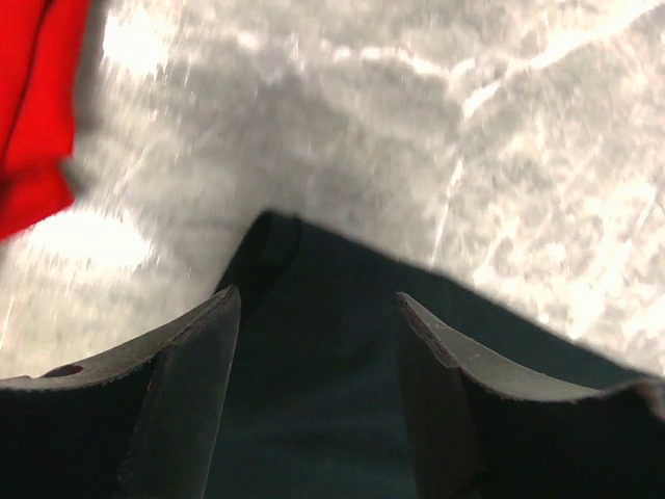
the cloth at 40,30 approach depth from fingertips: 37 mm
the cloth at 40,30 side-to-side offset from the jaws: left by 76 mm
